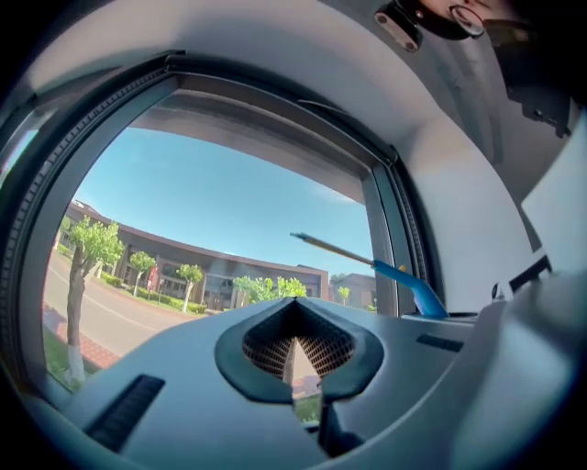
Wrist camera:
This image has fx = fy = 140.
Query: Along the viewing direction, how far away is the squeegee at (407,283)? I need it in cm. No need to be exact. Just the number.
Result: 14
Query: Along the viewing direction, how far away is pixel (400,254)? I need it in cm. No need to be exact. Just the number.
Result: 34
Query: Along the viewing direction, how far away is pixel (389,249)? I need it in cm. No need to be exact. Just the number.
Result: 38
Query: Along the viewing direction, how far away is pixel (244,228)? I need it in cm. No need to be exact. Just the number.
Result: 35
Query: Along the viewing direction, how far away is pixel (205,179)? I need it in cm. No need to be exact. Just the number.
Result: 34
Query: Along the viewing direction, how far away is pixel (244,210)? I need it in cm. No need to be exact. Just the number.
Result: 36
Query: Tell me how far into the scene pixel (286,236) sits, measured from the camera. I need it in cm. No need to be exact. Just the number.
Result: 39
